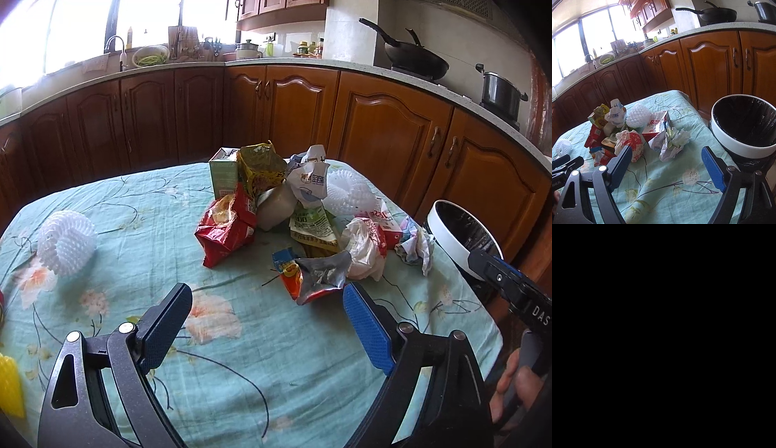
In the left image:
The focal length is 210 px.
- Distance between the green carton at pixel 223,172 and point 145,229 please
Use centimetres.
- About 12.5 centimetres.
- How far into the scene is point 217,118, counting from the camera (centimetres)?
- 134.6 centimetres, roughly.
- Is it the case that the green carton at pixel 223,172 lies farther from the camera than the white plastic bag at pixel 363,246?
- yes
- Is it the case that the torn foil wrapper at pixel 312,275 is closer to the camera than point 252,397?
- no
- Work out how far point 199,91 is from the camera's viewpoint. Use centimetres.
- That's 114.4 centimetres.
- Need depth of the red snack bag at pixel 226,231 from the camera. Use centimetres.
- Somewhere near 19.2 centimetres.
